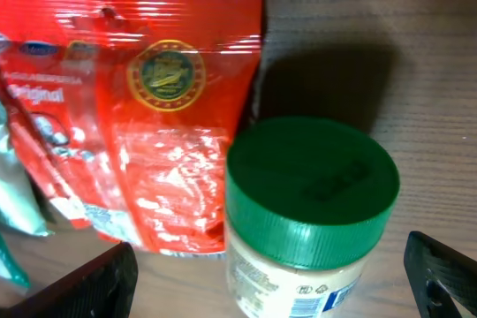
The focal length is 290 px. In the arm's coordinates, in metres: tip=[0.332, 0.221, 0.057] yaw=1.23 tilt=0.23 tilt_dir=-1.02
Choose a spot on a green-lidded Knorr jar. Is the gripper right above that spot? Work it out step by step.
Green-lidded Knorr jar: pixel (314, 176)
Where the gripper would land: (264, 252)
Error right in the image ≈ 0.015 m
Error up in the image ≈ 0.018 m
Image right, in the arm's axes = (cos(yaw), sin(yaw)) = (cos(1.23), sin(1.23)) = (0.334, 0.942)
Image up, in the arm's axes = (-sin(yaw), cos(yaw)) = (-0.942, 0.334)
Move = error right × image right + error up × image up = 0.015 × (0.334, 0.942) + 0.018 × (-0.942, 0.334) = (-0.012, 0.020) m
New position = tip + move = (0.332, 0.221) + (-0.012, 0.020) = (0.320, 0.241) m
Distance to move = √((-0.012)² + 0.020²) = 0.023 m
Lined up (within 0.02 m)? 0.023 ≥ 0.02, so no
